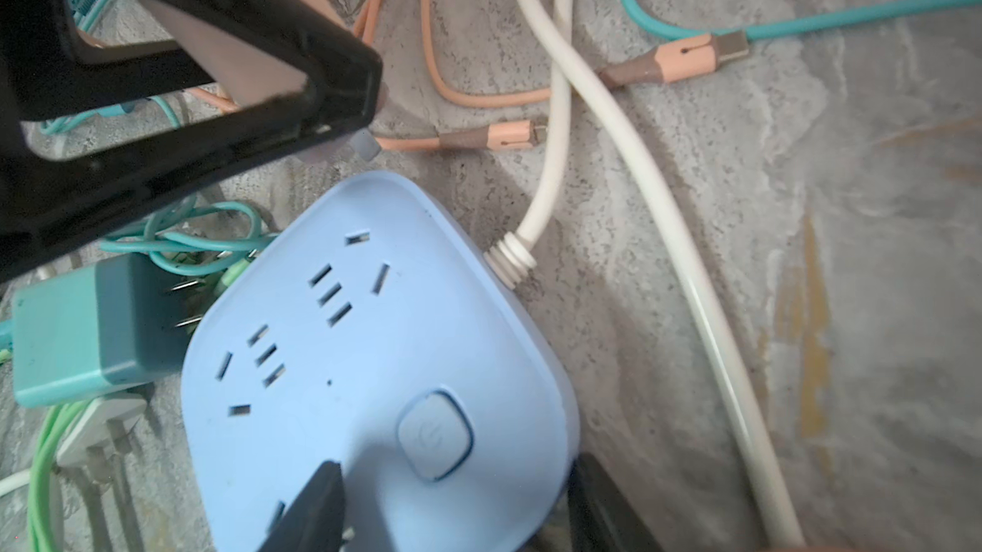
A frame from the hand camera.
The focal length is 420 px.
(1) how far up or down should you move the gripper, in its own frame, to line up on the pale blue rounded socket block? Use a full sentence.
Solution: Seen from the wrist camera, the pale blue rounded socket block sits off the gripper axis vertically, at 1.6 cm up.
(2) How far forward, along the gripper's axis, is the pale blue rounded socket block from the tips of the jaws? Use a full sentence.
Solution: The approach-axis offset between the TCP and the pale blue rounded socket block is 1.6 cm.
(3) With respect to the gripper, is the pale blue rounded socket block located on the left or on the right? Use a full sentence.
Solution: The pale blue rounded socket block is positioned to the gripper's left.
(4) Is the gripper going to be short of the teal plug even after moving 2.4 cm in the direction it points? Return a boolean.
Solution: true
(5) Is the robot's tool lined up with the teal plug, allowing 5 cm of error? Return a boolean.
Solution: false
